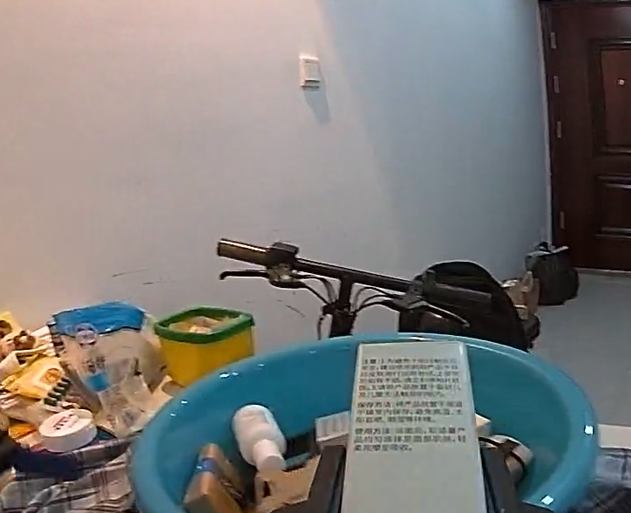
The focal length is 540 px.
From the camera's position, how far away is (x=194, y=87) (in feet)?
3.92

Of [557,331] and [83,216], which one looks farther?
[557,331]

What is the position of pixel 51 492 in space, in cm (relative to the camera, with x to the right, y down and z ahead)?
(-27.1, 21.9, 45.0)

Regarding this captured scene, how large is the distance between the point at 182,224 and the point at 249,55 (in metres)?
0.48

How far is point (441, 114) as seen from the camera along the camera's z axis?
7.378 feet

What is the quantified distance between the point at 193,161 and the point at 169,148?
0.08 meters

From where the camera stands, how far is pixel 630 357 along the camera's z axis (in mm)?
2253

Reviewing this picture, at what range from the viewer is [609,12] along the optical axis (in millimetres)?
3288

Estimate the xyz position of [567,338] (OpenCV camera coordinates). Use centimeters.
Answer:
(133.3, 41.7, 260.5)

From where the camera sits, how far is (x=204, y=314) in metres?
0.80

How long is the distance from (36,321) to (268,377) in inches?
24.26

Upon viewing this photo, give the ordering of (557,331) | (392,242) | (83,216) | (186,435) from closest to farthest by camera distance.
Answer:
(186,435) < (83,216) < (392,242) < (557,331)

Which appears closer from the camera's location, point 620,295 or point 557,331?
point 557,331

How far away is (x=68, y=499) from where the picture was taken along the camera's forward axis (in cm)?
44.2

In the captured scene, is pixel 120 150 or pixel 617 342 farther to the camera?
pixel 617 342

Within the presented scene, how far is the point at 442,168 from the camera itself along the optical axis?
89.51 inches

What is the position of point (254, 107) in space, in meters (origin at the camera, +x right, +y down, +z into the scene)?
(-0.166, -0.385, 1.356)

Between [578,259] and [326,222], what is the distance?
9.619 feet

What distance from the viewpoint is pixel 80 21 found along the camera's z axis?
0.94 m

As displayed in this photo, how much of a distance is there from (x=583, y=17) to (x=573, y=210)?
1.54 metres

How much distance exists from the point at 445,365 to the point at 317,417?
421 millimetres

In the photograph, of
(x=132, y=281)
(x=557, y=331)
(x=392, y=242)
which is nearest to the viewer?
(x=132, y=281)

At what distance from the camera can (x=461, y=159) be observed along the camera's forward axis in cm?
244.7
